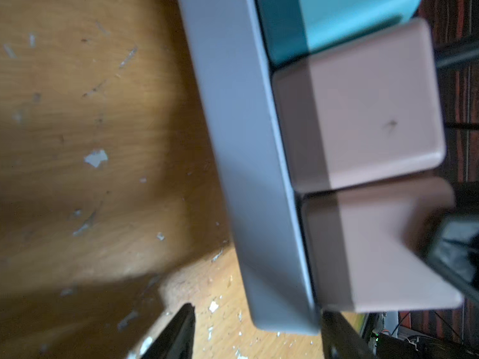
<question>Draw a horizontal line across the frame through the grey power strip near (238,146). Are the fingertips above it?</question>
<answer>No.</answer>
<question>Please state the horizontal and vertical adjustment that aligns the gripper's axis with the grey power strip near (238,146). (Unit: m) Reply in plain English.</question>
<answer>The gripper should go 0.005 m to the left and 0.067 m up.</answer>
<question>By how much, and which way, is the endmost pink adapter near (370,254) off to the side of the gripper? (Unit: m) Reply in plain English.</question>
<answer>Maybe 0.038 m to the right.</answer>
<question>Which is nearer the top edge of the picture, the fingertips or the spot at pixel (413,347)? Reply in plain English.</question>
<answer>The fingertips are nearer the top of the picture than the spot at pixel (413,347).</answer>
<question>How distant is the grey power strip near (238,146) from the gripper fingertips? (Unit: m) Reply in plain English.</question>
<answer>0.068 m.</answer>
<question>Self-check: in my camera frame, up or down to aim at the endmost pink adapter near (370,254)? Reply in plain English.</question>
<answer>Up, toward the endmost pink adapter near (370,254).</answer>
